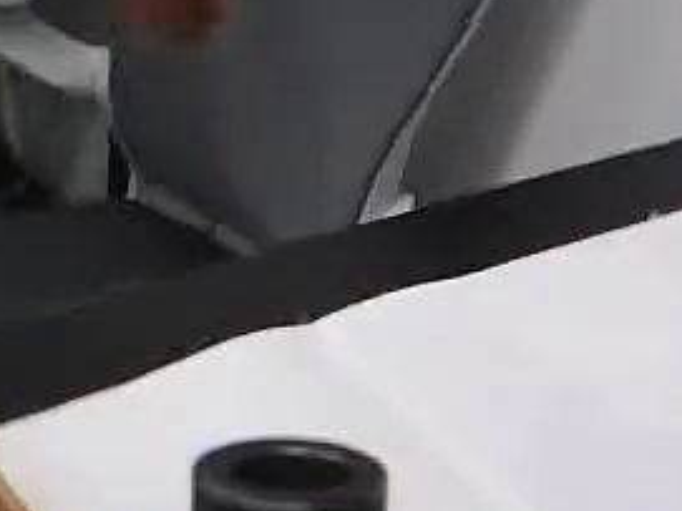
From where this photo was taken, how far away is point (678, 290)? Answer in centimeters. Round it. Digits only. 62
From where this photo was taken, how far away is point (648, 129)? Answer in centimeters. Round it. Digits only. 89
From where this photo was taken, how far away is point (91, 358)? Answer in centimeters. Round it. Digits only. 53
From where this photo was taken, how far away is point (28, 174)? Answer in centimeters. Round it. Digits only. 194
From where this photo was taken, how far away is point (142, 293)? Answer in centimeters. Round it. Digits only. 58
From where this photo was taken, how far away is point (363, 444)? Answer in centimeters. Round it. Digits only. 50
